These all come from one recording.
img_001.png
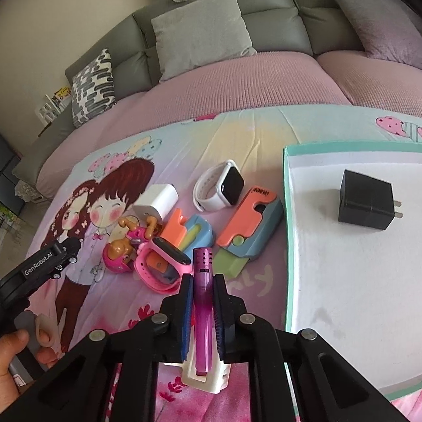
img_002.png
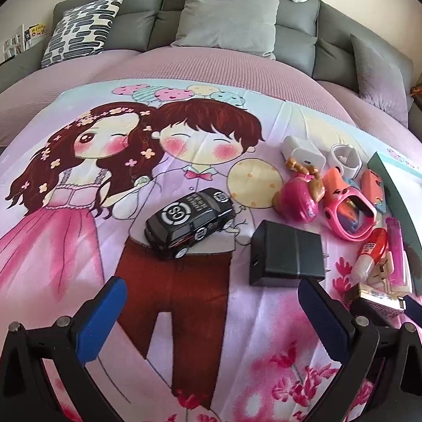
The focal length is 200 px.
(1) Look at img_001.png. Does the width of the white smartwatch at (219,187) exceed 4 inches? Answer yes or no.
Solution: No.
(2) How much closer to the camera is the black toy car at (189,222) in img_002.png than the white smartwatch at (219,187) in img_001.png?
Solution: 2.5 inches.
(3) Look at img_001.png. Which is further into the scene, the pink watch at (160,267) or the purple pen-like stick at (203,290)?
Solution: The pink watch.
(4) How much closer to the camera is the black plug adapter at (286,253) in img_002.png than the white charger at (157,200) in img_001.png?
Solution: 3.9 inches.
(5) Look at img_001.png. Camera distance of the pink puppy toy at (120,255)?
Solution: 8.2 inches.
